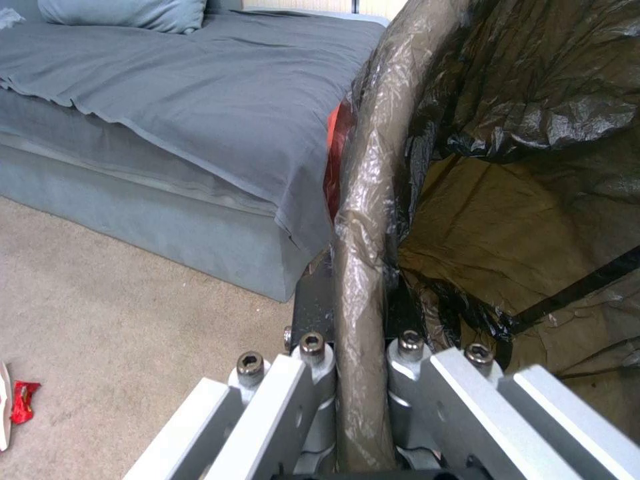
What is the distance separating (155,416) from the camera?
1.764ft

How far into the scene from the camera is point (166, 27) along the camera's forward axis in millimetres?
947

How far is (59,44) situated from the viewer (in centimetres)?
85.7

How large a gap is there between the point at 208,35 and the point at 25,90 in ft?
1.41

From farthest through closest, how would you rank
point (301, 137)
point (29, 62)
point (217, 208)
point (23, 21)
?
point (23, 21) → point (29, 62) → point (217, 208) → point (301, 137)

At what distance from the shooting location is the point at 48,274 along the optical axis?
751mm

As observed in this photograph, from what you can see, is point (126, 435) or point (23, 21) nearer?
point (126, 435)

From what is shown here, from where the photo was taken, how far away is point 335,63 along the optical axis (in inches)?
28.54

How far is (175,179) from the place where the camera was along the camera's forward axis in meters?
0.59

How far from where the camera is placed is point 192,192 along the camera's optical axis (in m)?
0.59

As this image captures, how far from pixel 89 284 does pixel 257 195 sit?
47.7 centimetres

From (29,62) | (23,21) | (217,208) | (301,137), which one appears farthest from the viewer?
(23,21)

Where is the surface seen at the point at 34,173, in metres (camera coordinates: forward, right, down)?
(0.830, -0.726, -0.138)

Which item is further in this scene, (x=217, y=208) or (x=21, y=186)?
(x=21, y=186)

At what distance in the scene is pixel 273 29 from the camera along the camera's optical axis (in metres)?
0.93

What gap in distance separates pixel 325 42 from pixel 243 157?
1.487ft

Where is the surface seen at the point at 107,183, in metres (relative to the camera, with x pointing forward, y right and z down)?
(0.722, -0.467, -0.102)

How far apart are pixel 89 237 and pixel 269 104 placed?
59.1cm

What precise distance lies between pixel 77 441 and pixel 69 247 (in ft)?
1.46

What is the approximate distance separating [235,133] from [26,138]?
0.54 m

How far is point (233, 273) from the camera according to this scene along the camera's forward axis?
700 millimetres

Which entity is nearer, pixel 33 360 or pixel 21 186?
pixel 33 360

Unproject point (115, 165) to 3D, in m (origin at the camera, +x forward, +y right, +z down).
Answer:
(0.632, -0.395, -0.117)
